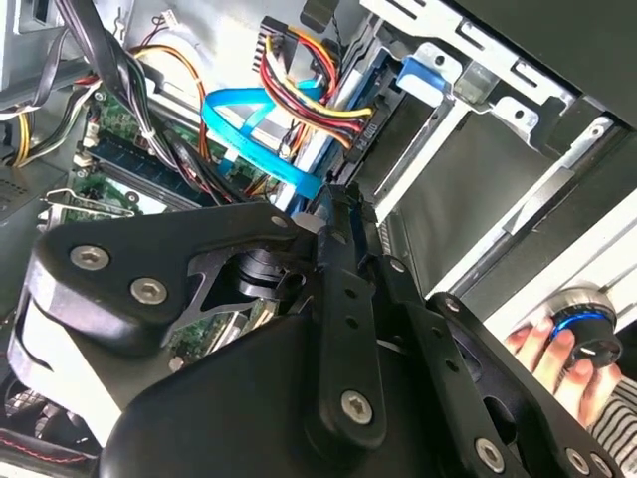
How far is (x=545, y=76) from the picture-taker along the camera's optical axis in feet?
0.410

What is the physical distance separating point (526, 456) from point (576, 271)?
1.159 feet

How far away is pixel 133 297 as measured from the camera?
6.7cm

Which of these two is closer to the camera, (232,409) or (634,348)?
(232,409)

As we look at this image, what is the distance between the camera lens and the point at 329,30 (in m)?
0.270

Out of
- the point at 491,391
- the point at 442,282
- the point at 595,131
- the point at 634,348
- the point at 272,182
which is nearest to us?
the point at 491,391

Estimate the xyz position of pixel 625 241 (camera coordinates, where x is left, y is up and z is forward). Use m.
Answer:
(-0.278, -0.004, 0.351)

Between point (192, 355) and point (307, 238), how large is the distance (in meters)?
0.364

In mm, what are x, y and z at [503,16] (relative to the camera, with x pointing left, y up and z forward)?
(-54, 63, 112)

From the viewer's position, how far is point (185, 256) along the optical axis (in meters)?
0.082

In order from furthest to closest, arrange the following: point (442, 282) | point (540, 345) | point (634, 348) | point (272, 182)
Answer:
point (634, 348) → point (540, 345) → point (272, 182) → point (442, 282)

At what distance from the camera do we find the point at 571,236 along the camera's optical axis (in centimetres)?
15.0

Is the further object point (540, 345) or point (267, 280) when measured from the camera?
point (540, 345)

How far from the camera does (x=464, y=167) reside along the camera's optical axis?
9.89 inches

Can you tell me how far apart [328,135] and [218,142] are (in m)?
0.123

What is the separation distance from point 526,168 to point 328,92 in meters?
0.104

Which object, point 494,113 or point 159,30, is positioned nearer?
point 494,113

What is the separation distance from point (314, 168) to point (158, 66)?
0.626 feet

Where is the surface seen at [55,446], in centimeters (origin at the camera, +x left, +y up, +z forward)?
(19.8, -15.9, 29.5)

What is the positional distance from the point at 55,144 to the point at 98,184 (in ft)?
0.140

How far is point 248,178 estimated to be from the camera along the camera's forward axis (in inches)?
12.54

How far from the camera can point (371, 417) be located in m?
0.063

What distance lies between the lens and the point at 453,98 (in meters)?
0.144
